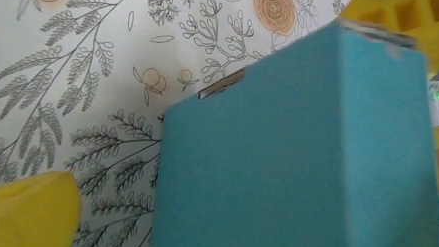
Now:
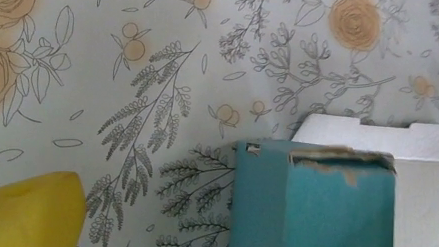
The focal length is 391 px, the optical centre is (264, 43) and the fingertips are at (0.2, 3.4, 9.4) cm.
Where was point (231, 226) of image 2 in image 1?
[156, 206]
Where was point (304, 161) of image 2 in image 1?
[352, 30]
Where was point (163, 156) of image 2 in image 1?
[77, 120]
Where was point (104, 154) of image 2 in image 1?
out of view
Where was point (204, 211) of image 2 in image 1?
[123, 189]
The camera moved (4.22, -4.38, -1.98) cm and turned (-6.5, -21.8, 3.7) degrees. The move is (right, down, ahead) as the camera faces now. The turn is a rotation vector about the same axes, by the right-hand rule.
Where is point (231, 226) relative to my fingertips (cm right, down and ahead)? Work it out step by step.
In image 1: (156, 206)
Lens distortion: small
Corrected for the turn = (156, 206) rotated by (6.5, 21.8, -3.7) degrees = (317, 154)
Parallax in x = 317 − 231 = 86 px
Pixels from centre = 317 − 264 = 53 px
Depth = (focal length × move right − pixels from centre × move ahead) / parallax = (391 × 4.22 − 53 × (-1.98)) / 86 = (1650.02 − (-104.94)) / 86 = 1754.96 / 86 = 20.4 cm
Right of the camera = (x − centre x) × depth / focal length = (231 − 264) × 20.4 / 391 = -1.7 cm
Down from the camera = (y − centre y) × depth / focal length = (226 − 43) × 20.4 / 391 = 9.5 cm
Offset = (right, down, depth) − fingertips = (-1.7, 9.5, 20.4) − (0.2, 3.4, 9.4) = (-1.9, 6.1, 11.0) cm
Between the fingers? no
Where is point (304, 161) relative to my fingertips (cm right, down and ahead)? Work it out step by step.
In image 1: (352, 30)
Lens distortion: small
Corrected for the turn = (352, 30) rotated by (6.5, 21.8, -3.7) degrees = (532, -34)
Parallax in x = 532 − 304 = 228 px
Pixels from centre = 532 − 264 = 268 px
Depth = (focal length × move right − pixels from centre × move ahead) / parallax = (391 × 4.22 − 268 × (-1.98)) / 228 = (1650.02 − (-530.64)) / 228 = 2180.66 / 228 = 9.6 cm
Right of the camera = (x − centre x) × depth / focal length = (304 − 264) × 9.6 / 391 = 1.0 cm
Down from the camera = (y − centre y) × depth / focal length = (161 − 43) × 9.6 / 391 = 2.9 cm
Offset = (right, down, depth) − fingertips = (1.0, 2.9, 9.6) − (0.2, 3.4, 9.4) = (0.8, -0.5, 0.2) cm
Between the fingers? yes
